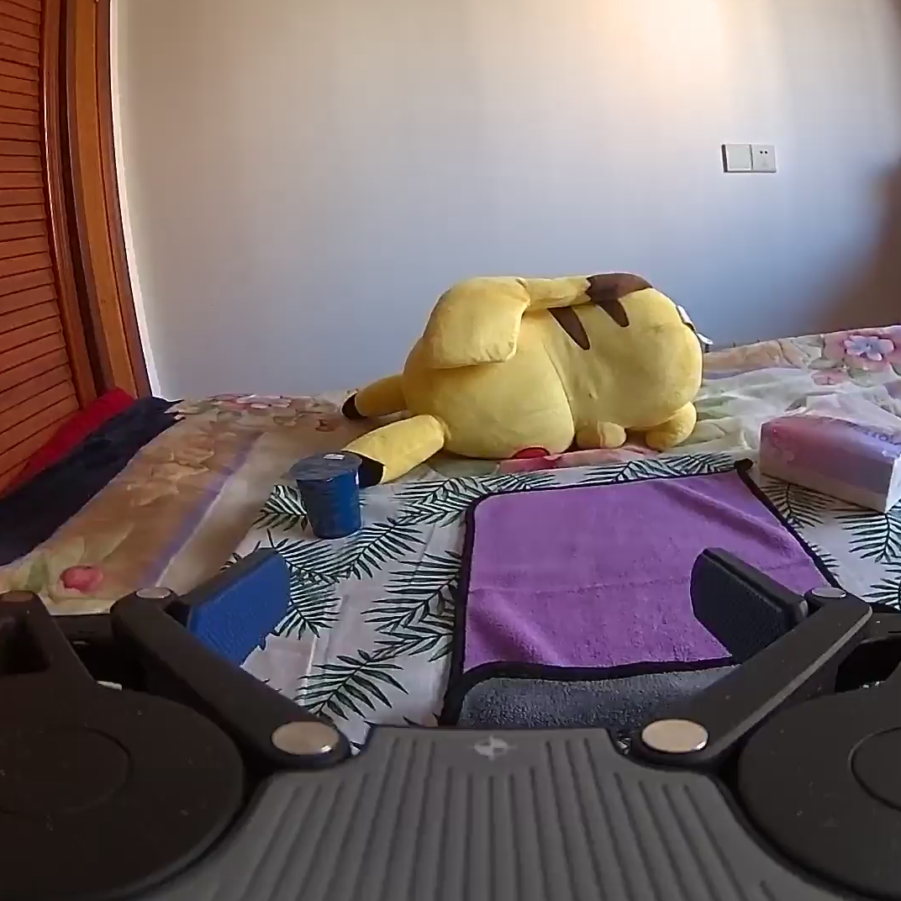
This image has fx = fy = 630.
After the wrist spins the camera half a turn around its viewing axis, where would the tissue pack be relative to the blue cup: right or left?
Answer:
left
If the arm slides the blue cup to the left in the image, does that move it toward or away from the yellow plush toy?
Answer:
away from
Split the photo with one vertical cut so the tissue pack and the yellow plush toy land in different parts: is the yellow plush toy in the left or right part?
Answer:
left
